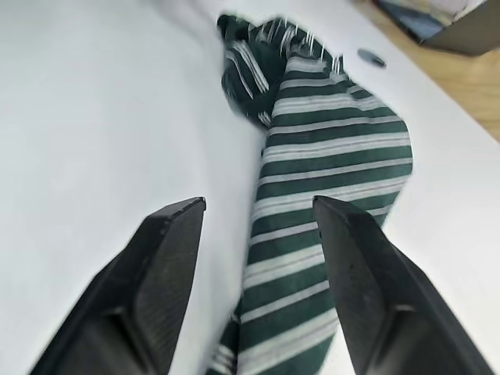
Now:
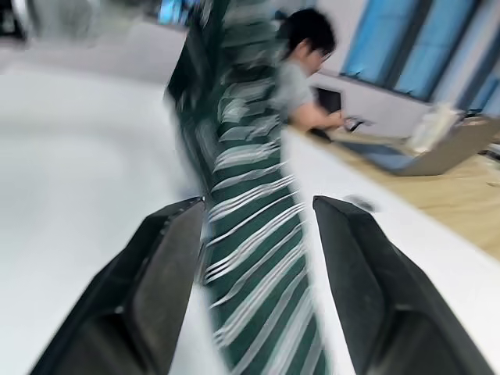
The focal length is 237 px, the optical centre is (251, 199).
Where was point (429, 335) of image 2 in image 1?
on the gripper
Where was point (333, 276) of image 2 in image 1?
on the gripper
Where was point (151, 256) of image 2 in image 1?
on the gripper
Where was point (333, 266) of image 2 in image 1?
on the gripper
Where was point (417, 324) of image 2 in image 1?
on the gripper
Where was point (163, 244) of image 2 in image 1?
on the gripper
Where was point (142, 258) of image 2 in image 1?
on the gripper
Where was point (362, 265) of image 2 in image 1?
on the gripper
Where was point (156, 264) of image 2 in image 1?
on the gripper
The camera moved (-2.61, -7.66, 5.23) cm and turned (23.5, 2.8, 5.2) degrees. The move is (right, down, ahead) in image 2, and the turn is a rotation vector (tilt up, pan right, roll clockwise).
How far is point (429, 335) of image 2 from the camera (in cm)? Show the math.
In image 1: it moves with the camera, so can't triangulate
Depth ≈ 4.8 cm
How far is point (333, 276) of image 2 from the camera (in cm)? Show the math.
In image 1: it moves with the camera, so can't triangulate
Depth ≈ 8.2 cm
